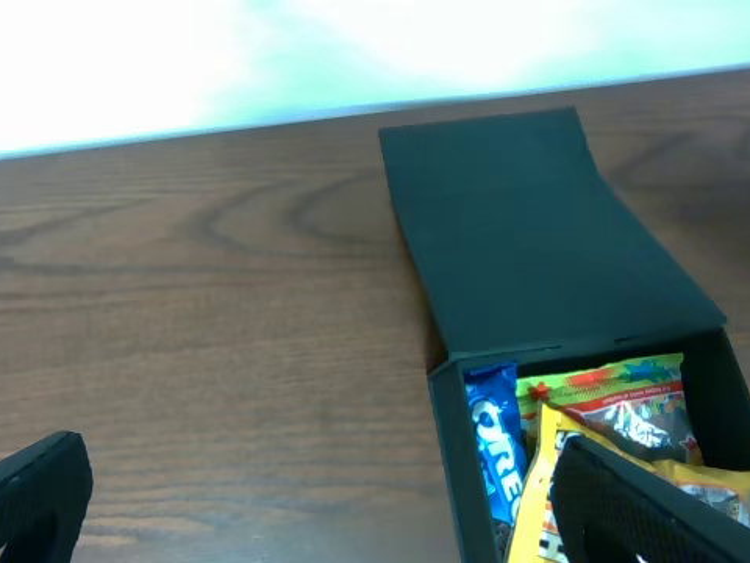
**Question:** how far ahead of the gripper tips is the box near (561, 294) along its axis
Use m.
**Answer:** about 0.265 metres

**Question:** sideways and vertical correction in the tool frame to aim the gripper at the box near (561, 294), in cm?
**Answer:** right: 18.2 centimetres and down: 10.3 centimetres

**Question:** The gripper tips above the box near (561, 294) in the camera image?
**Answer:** no

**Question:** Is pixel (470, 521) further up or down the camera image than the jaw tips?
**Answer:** down

